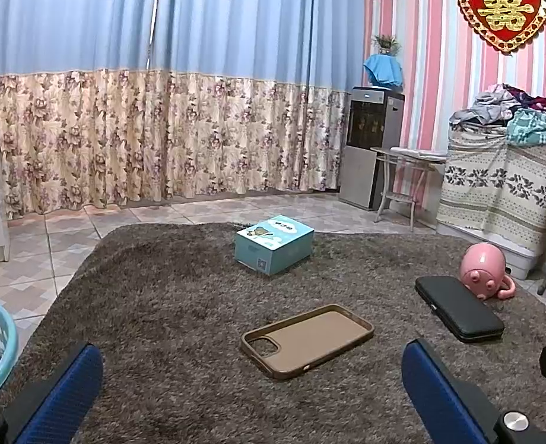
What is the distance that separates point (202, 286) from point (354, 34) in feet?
10.649

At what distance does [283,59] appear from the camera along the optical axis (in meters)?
2.741

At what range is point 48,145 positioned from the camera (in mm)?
1962

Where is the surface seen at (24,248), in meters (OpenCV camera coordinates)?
(-1.315, 0.122, 1.624)

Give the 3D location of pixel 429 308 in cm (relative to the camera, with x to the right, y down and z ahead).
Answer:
(22.1, 11.8, 47.4)

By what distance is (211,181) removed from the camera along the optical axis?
275.3 cm

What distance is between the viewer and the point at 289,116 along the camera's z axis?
293.3 centimetres

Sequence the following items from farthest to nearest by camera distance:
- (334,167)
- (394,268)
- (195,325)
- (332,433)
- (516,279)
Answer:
(334,167) → (516,279) → (394,268) → (195,325) → (332,433)

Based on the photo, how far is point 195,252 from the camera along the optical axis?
0.559m

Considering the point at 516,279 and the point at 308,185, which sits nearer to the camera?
the point at 516,279

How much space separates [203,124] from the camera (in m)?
2.560

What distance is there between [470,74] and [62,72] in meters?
2.877

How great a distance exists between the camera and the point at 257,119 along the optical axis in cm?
279.3

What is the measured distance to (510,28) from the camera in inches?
79.85

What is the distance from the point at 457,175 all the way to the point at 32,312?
2440mm

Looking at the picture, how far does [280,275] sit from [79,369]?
0.444 metres

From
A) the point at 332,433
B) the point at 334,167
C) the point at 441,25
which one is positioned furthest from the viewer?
the point at 334,167

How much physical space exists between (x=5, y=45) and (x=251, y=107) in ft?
6.027

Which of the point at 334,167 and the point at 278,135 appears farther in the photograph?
the point at 334,167

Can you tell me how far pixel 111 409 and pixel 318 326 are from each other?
248 mm

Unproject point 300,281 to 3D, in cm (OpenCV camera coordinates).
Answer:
(3.9, 8.4, 51.7)

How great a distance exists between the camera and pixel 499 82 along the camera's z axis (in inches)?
87.27

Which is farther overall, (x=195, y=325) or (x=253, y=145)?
(x=253, y=145)
